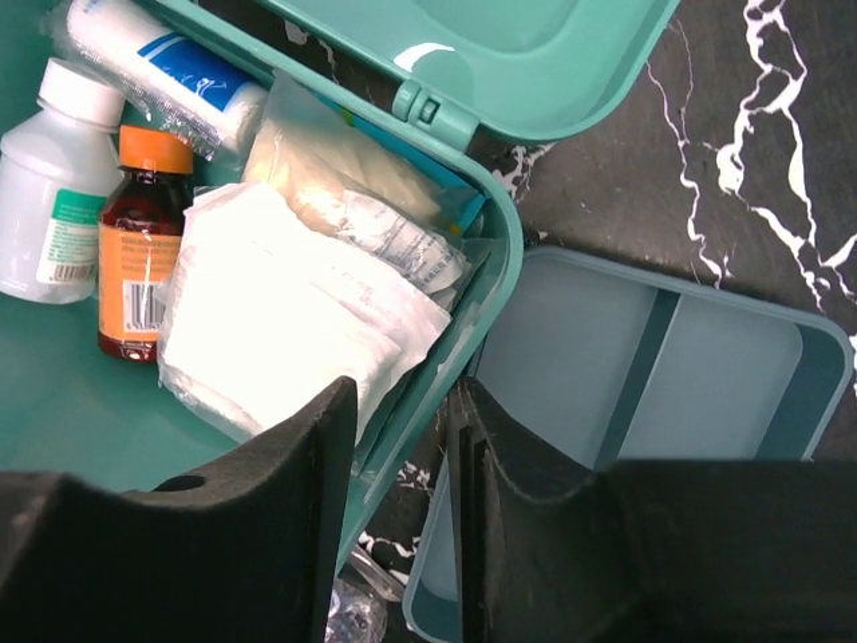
If you were moving the white bottle seen at (60, 170) instead, would you move it left or right, as the camera sees it, to put it dead centre?
A. left B. right
-> B
If the camera pans steadily, which direction, right or left, keeps the white bottle seen at (60, 170) in view the longest?
A. right B. left
-> B
